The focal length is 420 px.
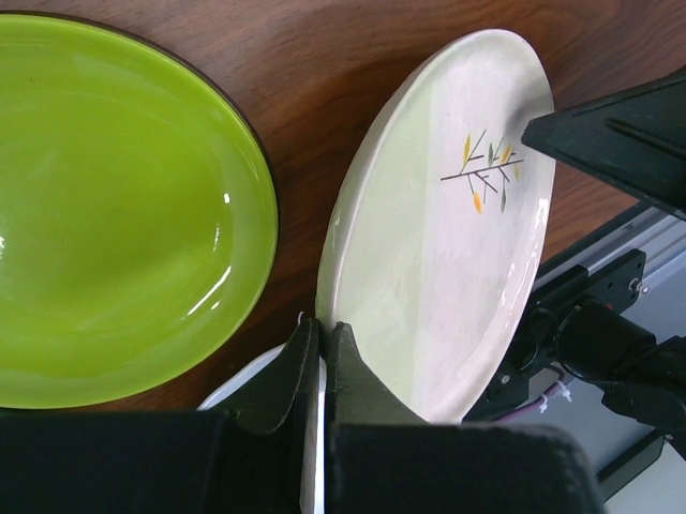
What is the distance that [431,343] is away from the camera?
206mm

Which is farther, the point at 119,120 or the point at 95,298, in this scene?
the point at 95,298

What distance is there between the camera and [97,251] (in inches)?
6.71

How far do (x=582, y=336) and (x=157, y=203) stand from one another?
0.343 metres

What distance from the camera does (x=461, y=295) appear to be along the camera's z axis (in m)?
0.217

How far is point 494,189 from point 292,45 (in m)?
0.120

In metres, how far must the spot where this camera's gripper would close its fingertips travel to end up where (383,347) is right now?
0.038

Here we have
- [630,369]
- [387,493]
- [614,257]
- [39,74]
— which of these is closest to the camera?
[387,493]

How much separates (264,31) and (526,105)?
136 millimetres

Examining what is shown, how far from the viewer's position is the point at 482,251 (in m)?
0.222

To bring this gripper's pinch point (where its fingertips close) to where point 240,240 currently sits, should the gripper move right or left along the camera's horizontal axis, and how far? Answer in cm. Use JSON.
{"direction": "left", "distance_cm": 4.2}

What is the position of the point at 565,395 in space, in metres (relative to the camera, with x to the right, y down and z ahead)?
(0.238, 0.149, 0.457)

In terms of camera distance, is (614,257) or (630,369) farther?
(614,257)

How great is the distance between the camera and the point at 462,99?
0.580 ft

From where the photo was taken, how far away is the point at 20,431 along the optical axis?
0.032m

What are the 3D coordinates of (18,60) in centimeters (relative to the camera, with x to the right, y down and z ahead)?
(-10.2, -6.2, 12.7)

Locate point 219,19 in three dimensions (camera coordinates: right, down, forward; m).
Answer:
(-0.052, -0.095, 0.163)

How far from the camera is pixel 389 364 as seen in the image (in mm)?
183

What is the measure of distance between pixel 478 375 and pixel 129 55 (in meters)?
0.235

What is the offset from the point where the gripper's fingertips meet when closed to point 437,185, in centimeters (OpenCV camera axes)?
(4.6, -5.6, 3.0)

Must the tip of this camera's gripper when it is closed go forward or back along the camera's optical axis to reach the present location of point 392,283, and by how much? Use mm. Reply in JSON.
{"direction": "forward", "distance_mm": 22}

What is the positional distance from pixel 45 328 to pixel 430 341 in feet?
0.555

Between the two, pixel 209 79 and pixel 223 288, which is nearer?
pixel 209 79

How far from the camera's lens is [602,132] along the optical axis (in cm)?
19.0

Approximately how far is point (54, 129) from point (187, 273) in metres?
0.076

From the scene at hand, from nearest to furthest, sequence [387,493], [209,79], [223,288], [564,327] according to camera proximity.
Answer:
[387,493], [209,79], [223,288], [564,327]

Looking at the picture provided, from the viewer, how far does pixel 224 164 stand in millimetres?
172
